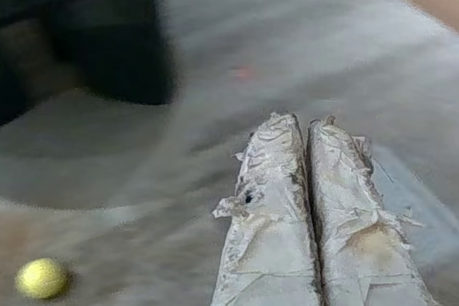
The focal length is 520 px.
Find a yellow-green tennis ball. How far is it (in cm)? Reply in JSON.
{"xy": [42, 278], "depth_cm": 85.4}
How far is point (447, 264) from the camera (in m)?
0.834
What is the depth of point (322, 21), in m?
1.394
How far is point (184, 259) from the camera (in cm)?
90.6
